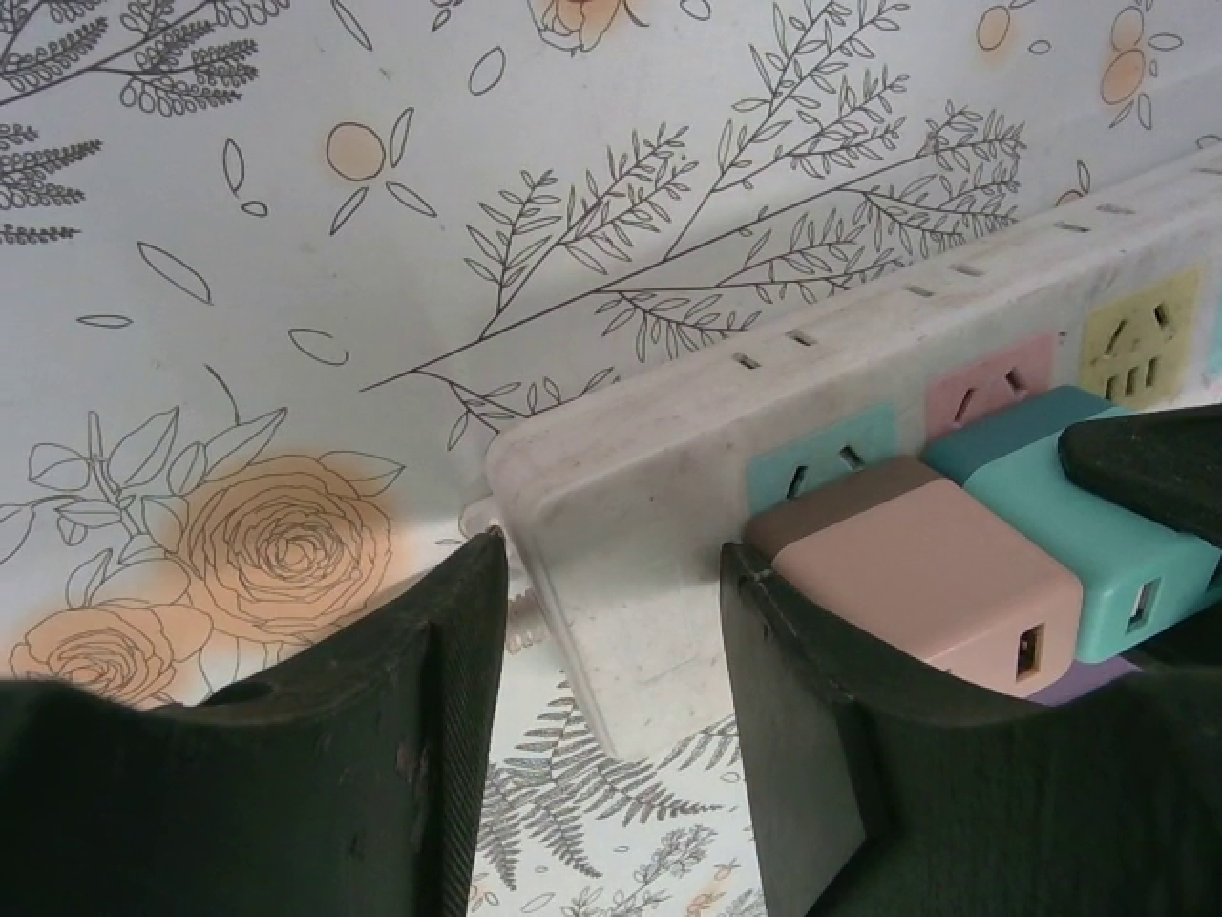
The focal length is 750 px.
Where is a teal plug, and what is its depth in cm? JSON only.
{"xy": [1091, 516], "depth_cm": 12.8}
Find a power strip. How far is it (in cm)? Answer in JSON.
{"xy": [632, 495], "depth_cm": 13.5}
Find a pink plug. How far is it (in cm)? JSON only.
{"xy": [938, 572], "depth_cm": 12.4}
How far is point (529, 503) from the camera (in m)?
0.13
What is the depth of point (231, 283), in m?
0.12
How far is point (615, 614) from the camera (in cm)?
14.5
